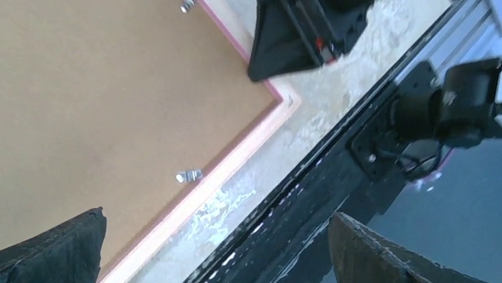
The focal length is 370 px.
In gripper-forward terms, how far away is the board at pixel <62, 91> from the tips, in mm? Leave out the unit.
169
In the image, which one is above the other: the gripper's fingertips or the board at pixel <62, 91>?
the board at pixel <62, 91>
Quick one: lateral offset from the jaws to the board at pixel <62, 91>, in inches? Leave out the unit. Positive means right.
-5.5
